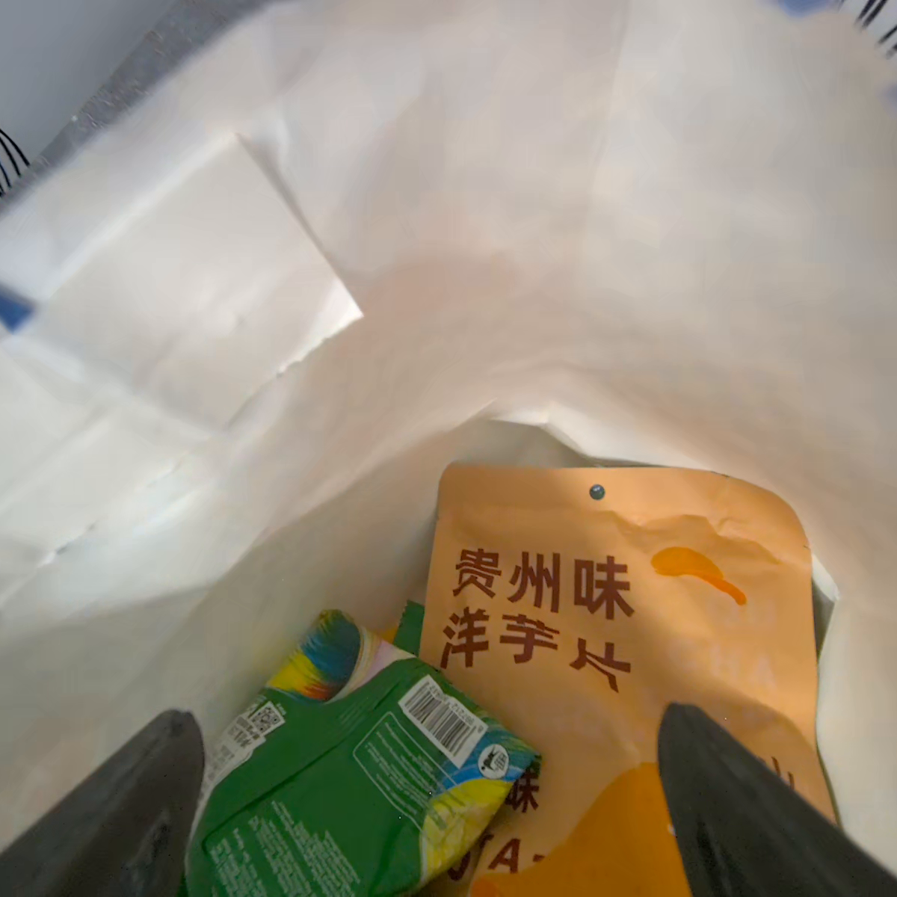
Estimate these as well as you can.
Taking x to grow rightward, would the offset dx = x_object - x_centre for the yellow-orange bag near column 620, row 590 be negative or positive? positive
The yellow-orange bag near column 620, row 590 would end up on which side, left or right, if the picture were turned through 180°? left
